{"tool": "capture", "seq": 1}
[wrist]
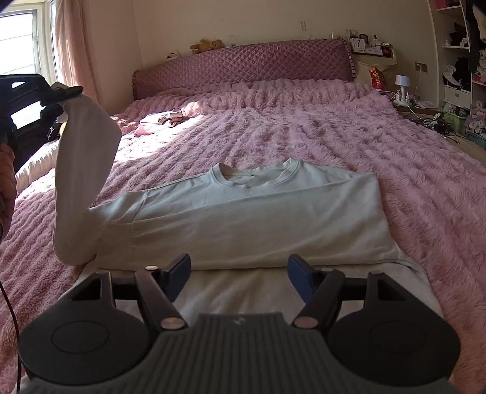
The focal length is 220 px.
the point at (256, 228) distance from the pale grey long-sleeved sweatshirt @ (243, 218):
1.3 inches
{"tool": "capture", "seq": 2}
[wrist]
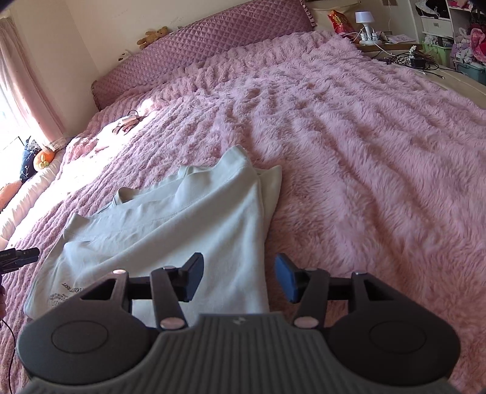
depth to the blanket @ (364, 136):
11.4 inches
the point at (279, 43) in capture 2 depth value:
47.6 inches
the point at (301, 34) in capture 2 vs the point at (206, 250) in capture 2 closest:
the point at (206, 250) in capture 2
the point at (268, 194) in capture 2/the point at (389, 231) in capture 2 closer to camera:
the point at (389, 231) in capture 2
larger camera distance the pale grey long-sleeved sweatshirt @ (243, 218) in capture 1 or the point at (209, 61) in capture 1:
the point at (209, 61) in capture 1
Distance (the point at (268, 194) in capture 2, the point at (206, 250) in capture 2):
3.9 inches
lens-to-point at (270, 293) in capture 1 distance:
9.2 inches
